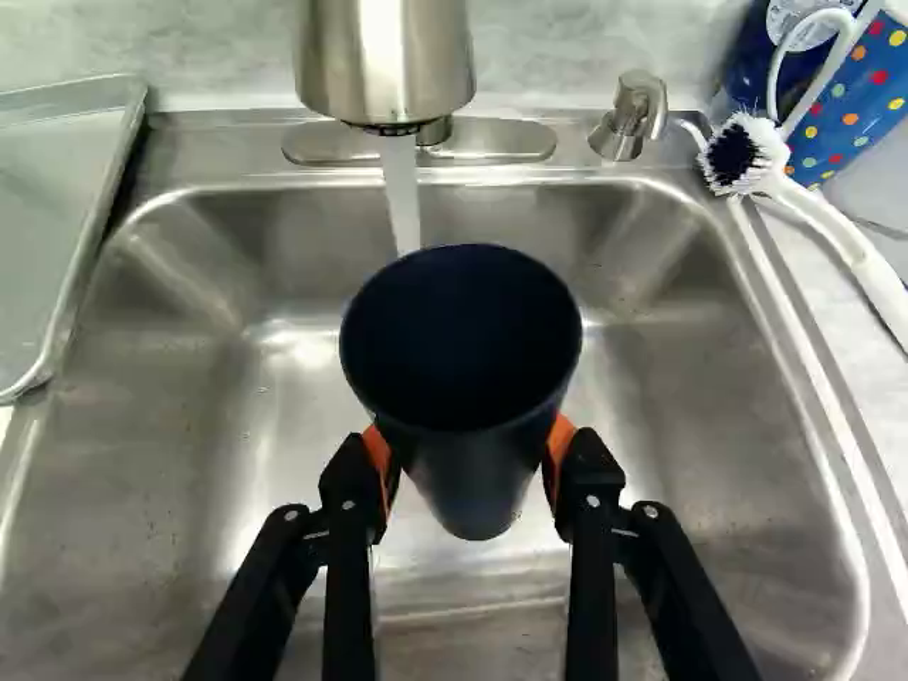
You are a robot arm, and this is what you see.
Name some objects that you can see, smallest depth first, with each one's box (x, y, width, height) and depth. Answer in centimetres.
- stainless steel faucet: [295, 0, 180, 135], 8.4 cm
- white dish brush: [698, 112, 210, 241], 28.5 cm
- stainless steel faucet: [589, 70, 79, 92], 30.2 cm

